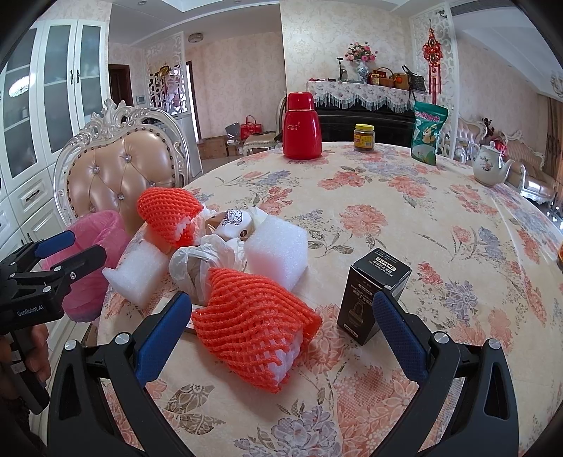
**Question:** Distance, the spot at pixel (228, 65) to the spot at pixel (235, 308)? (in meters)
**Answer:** About 4.37 m apart.

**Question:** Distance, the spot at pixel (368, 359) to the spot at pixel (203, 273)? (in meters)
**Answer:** About 0.19 m apart.

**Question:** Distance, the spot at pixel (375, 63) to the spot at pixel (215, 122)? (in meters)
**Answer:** About 3.05 m apart.

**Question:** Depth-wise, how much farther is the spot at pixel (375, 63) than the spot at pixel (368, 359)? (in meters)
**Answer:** 1.72 m more distance.

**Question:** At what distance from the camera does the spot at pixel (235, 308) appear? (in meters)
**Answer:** Approximately 0.16 m.

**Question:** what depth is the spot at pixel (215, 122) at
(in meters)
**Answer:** That's 3.69 m.

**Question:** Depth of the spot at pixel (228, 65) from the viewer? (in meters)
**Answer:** The camera is 3.04 m from the spot at pixel (228, 65).

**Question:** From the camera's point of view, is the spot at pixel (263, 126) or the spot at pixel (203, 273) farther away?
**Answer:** That's the spot at pixel (263, 126).

